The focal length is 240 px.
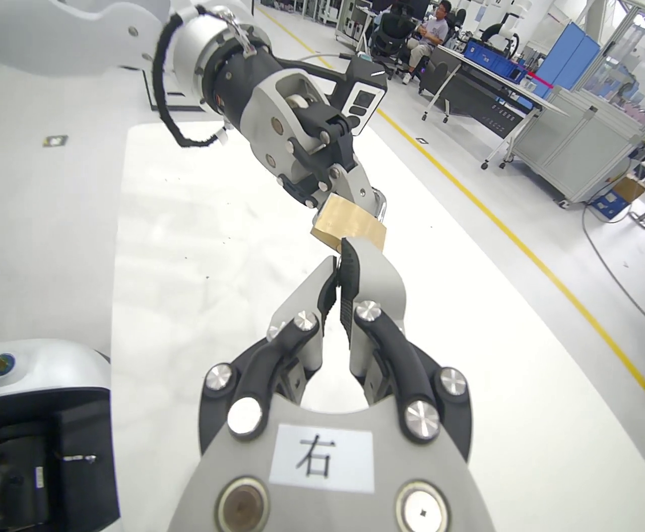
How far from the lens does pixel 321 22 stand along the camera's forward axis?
466.3cm

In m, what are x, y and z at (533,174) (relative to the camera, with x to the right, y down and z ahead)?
(2.381, -0.947, 2.644)

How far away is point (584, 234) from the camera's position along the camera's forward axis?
2063 millimetres

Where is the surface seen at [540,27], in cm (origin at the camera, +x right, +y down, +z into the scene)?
(455.5, -487.5, 446.8)

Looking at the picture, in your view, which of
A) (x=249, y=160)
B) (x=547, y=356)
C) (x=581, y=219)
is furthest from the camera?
(x=581, y=219)

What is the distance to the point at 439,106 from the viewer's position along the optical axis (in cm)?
333.8

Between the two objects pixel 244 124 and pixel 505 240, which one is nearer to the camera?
pixel 244 124

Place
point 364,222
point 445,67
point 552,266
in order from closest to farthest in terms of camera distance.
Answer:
point 364,222 < point 552,266 < point 445,67

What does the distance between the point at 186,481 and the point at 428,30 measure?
5053 mm

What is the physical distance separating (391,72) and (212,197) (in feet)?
15.121

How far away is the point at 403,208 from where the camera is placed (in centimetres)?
48.0

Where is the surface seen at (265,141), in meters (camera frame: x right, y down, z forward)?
(-0.046, -0.088, 0.182)

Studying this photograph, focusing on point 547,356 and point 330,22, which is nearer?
point 547,356

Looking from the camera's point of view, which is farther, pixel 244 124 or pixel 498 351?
pixel 498 351

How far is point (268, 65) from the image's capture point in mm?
165

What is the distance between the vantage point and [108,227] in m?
1.089

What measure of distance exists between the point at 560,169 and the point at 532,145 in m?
0.382

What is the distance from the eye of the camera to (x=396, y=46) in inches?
134.63

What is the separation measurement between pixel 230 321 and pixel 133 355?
0.108 m

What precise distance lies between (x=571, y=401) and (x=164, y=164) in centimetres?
75.9

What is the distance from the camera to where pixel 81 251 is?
992 mm

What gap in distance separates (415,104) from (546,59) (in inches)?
163.45

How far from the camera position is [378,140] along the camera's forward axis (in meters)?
0.636
